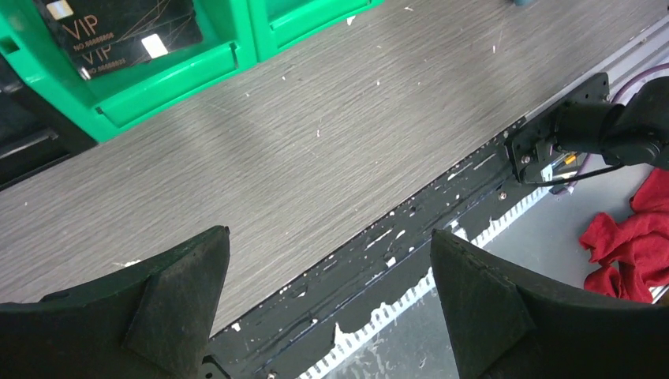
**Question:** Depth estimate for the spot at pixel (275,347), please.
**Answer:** 34.9 centimetres

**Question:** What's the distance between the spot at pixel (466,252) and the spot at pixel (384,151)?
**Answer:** 25.1 centimetres

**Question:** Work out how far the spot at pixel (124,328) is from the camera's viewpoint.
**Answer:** 7.4 centimetres

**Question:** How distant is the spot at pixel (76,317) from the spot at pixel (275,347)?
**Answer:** 32.0 centimetres

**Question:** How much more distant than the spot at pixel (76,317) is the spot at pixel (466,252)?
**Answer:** 4.8 centimetres

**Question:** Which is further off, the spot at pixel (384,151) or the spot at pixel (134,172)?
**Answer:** the spot at pixel (384,151)

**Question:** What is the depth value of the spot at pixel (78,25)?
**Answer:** 21.5 centimetres

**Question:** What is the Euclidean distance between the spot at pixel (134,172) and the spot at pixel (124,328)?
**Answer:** 21.7 centimetres

